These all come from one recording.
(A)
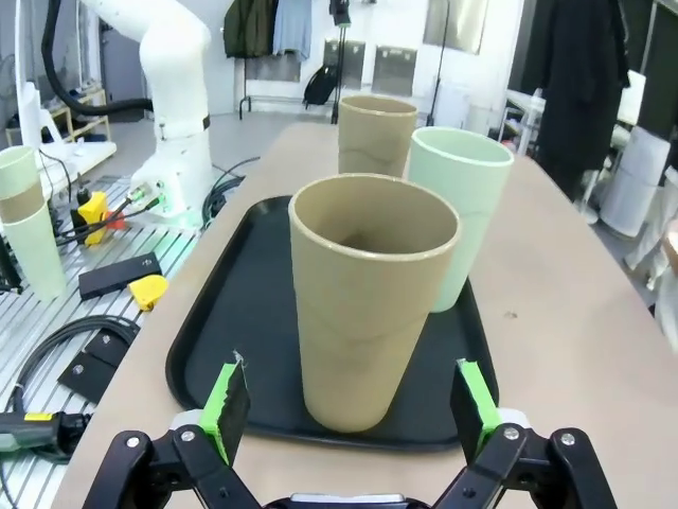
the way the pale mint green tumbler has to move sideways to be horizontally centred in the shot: left.
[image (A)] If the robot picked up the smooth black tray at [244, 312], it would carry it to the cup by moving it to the right in the frame.
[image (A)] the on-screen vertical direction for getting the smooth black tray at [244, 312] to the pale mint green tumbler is up
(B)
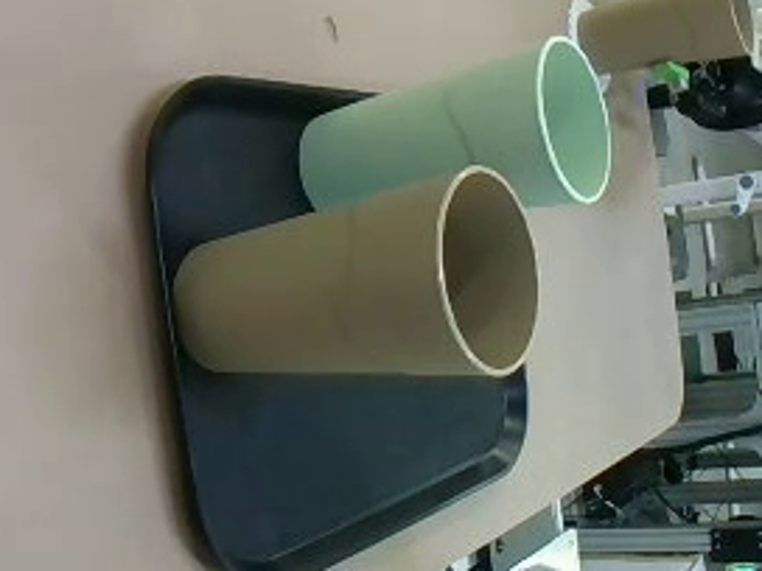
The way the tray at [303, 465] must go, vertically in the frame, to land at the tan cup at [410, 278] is up.
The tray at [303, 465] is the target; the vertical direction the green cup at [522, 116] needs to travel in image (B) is down.
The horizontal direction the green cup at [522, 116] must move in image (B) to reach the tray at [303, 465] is left.
